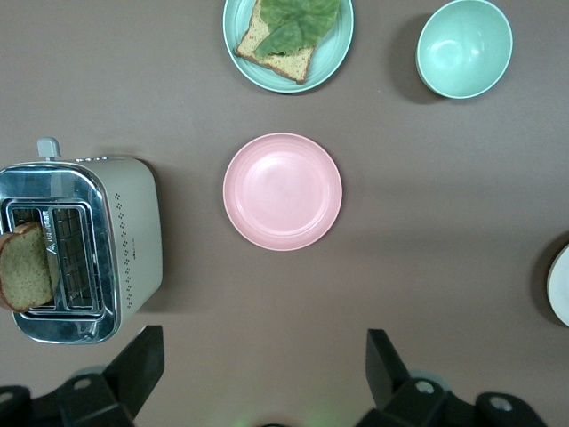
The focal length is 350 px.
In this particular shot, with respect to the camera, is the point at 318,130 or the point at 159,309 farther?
the point at 159,309

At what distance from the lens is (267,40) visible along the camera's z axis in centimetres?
51.6

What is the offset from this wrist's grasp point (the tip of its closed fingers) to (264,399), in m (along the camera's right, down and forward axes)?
(-0.035, 0.302, 0.519)

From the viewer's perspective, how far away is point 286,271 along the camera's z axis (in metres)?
0.628

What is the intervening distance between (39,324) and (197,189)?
300 mm

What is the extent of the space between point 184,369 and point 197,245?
259mm

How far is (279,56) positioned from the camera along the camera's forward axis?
527 mm

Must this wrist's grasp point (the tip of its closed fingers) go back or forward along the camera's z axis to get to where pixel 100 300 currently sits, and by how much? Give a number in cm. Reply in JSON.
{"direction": "forward", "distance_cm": 29.9}

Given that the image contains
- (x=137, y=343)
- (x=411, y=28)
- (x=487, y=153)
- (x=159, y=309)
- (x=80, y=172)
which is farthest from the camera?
(x=159, y=309)

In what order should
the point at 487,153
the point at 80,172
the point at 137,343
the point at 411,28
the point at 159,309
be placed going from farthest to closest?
the point at 159,309 → the point at 487,153 → the point at 411,28 → the point at 80,172 → the point at 137,343

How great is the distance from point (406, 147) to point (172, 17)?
43.4cm

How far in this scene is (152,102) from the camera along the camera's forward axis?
0.573 meters

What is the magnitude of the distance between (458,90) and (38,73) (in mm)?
683

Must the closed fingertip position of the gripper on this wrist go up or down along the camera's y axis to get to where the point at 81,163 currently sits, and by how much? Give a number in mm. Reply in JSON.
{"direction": "up", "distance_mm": 133}

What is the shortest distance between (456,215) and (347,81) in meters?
0.296

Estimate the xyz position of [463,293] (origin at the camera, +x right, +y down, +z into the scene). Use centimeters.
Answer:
(32.1, 13.8, 62.3)

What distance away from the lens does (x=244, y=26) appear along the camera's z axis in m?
0.532

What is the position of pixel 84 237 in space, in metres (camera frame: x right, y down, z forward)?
(-0.261, 0.026, 0.439)

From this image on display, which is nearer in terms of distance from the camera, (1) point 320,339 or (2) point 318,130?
(2) point 318,130

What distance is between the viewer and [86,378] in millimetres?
107

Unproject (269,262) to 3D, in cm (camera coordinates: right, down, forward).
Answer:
(-3.2, 8.2, 62.5)

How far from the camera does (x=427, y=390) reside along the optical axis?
102 millimetres

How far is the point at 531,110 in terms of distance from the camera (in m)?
0.556

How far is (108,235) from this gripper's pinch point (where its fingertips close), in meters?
0.355

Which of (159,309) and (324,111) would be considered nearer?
(324,111)

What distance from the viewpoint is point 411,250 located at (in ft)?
2.005

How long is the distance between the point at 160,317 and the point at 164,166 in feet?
0.936
